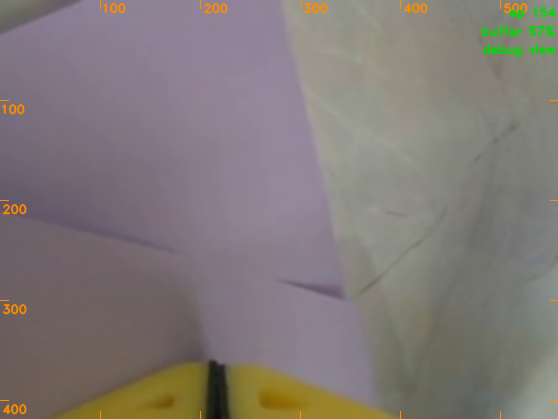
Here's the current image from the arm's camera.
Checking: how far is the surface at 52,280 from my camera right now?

Around 7.6 cm.

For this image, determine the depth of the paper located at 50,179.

7.4 cm.

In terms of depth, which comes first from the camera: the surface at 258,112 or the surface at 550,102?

The surface at 258,112, by the look of it.

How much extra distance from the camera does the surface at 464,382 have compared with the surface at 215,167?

Depth difference is 7.4 cm.

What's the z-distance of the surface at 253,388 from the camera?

Roughly 8.2 cm from the viewpoint.

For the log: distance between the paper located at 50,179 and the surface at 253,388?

Best guess: 3.4 cm.

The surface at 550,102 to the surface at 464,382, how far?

approx 7.6 cm

